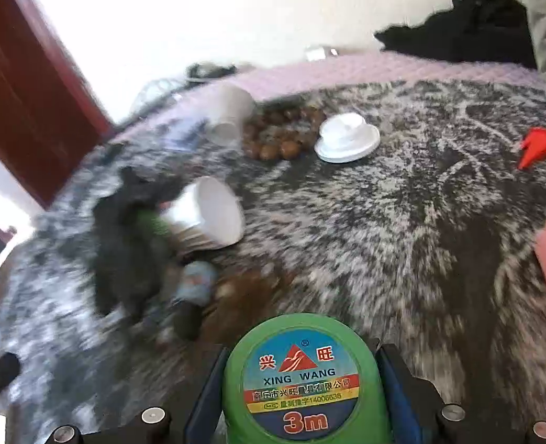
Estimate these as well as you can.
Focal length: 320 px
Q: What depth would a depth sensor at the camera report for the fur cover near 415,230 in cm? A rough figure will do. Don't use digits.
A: Twenty-one centimetres
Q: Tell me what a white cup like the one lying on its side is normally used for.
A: It is normally used for holding drinks.
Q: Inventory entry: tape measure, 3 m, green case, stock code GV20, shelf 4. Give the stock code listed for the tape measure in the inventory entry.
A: GV20
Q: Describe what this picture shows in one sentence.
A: A slightly blurry view over a black-and-white mottled fabric surface with white cups, a white lid, a cluster of round brown items and a dark cloth-like object, with a round green label-bearing item in the foreground.
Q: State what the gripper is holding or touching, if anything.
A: No object is clearly held; the round green tape measure between the black parts at the bottom edge appears to be part of the device.
